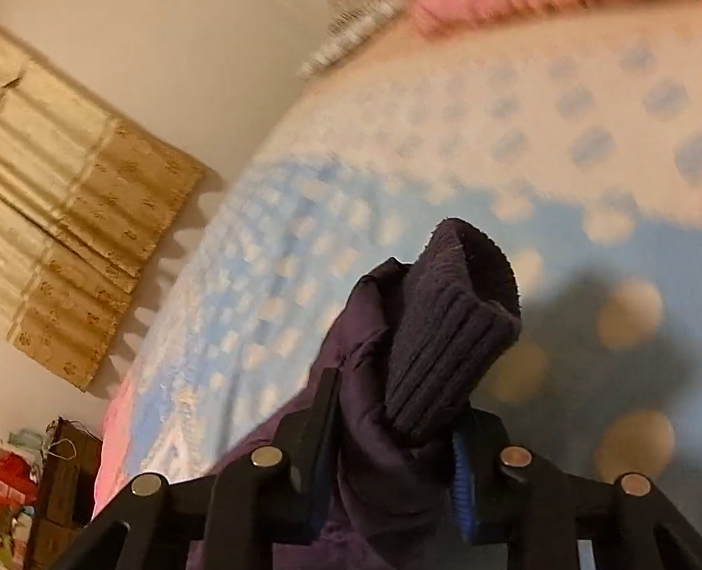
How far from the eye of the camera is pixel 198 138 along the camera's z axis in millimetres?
1877

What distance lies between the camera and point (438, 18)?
0.496 m

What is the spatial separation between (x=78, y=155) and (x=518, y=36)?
6.548ft

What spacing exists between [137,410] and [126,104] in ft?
5.110

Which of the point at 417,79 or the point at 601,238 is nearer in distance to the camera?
the point at 601,238

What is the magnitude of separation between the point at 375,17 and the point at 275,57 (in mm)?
1256

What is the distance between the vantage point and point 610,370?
15.4cm

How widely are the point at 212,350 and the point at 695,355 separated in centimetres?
60.5

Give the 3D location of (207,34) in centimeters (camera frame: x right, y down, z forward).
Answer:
(-76.1, -126.4, 172.9)

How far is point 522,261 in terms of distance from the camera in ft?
0.756

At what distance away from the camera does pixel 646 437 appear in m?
0.125

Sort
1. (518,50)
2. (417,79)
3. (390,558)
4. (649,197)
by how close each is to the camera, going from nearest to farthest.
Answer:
1. (390,558)
2. (649,197)
3. (518,50)
4. (417,79)

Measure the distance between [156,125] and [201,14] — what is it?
623mm

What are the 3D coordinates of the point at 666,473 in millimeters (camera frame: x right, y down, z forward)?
(118, 74, 111)

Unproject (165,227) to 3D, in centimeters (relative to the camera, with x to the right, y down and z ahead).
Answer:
(-92.6, -27.9, 189.0)

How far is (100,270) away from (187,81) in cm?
102.9

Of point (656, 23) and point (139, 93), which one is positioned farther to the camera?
point (139, 93)

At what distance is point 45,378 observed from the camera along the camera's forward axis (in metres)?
1.855

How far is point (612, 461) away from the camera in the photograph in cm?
13.2

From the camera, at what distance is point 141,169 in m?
1.763

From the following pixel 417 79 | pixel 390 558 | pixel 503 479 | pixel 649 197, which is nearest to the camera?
pixel 503 479

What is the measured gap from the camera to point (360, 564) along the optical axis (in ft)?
0.367

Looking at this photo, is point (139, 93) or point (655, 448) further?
point (139, 93)
